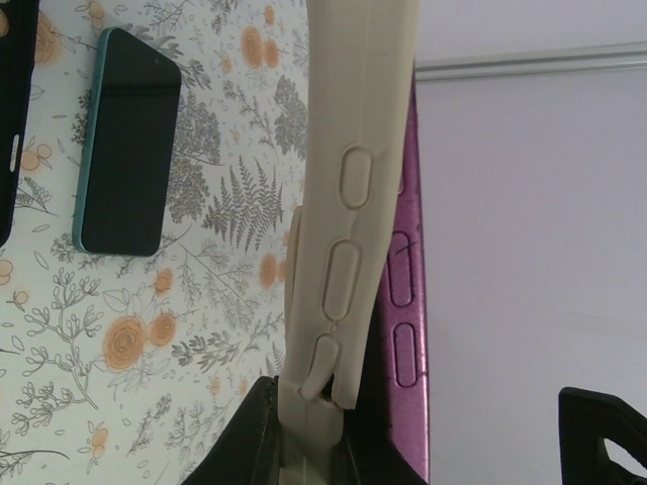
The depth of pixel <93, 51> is 265 mm.
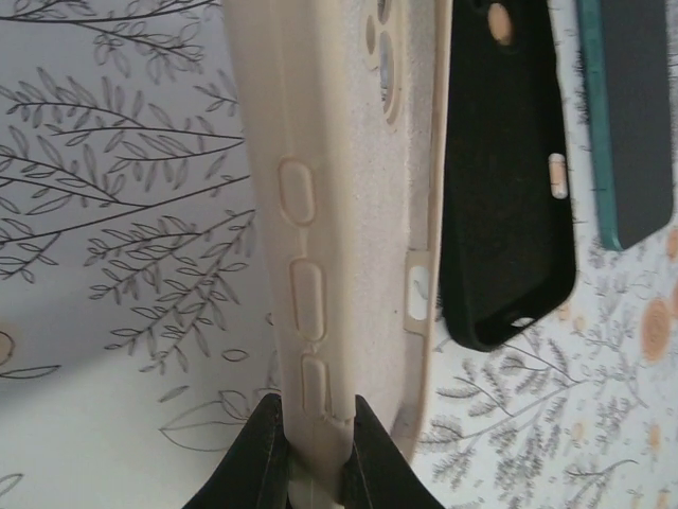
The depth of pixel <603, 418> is 255 mm.
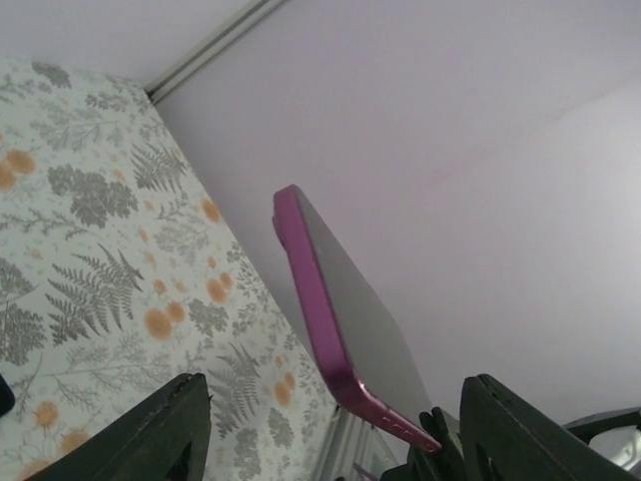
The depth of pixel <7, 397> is 352 mm.
